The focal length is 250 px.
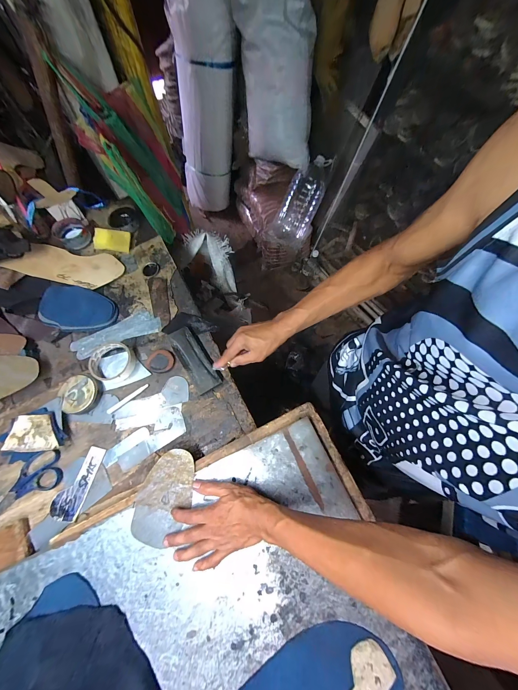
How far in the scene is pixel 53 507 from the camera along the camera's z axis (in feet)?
1.46

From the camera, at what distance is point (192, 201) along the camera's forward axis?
176.1 cm

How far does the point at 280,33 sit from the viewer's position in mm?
1011

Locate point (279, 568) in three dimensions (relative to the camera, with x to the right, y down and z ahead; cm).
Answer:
(3.2, 35.0, 38.8)

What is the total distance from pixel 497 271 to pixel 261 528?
405 mm

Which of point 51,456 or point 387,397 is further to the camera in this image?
point 51,456

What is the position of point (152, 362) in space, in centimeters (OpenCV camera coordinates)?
(-22.4, 3.7, 52.0)

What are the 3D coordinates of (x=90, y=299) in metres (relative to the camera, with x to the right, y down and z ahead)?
(-0.394, -0.108, 0.579)

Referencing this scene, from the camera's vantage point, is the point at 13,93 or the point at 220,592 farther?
the point at 13,93

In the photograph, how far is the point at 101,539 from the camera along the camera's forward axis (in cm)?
40.7

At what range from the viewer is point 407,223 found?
122.7 centimetres

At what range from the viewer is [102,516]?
0.42 metres

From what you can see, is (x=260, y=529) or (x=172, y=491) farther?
(x=172, y=491)

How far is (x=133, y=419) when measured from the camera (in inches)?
19.41

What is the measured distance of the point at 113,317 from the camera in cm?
58.4

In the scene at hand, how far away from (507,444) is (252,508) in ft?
1.04

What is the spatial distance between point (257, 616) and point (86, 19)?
1087 mm

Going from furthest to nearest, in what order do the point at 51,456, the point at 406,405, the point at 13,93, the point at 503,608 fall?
the point at 13,93 → the point at 51,456 → the point at 406,405 → the point at 503,608

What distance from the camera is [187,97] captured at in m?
1.29

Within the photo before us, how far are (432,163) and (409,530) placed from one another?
4.258 ft

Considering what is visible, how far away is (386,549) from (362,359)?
257mm

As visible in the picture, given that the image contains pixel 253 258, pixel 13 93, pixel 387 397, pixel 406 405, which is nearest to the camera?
pixel 406 405

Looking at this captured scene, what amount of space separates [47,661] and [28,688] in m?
0.03
